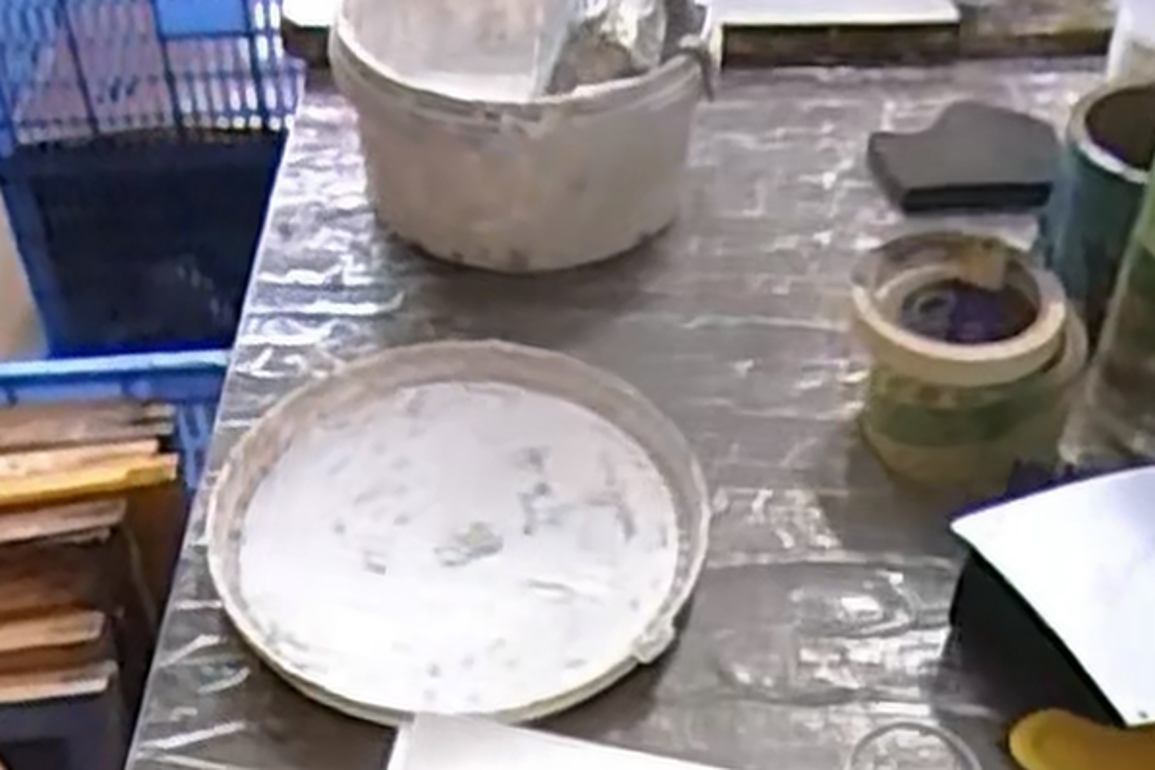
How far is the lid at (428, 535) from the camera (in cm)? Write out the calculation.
Edges: (206, 532), (708, 532)
True span ≈ 22.6 cm
Span in the image = 708 - 206 = 502 px
Focal length ≈ 1500 px
Depth = focal length * true span / span in the image = 1500 * 22.6 / 502 = 67.5 cm
